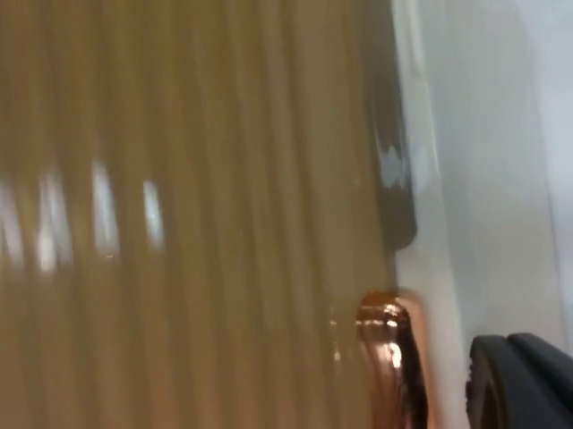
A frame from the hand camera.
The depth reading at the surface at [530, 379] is 3.8 inches.
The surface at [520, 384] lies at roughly 3.7 inches from the camera.
